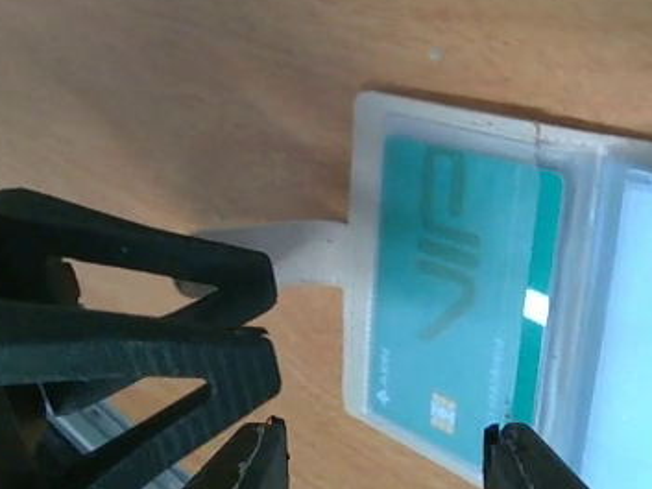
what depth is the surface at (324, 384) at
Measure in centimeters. 25.0 cm
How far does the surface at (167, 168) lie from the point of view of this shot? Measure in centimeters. 28.6 cm
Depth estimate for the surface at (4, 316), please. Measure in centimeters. 15.0 cm
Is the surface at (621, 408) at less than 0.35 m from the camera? yes
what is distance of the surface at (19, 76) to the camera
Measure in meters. 0.360 m
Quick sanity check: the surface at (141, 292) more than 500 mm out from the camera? no
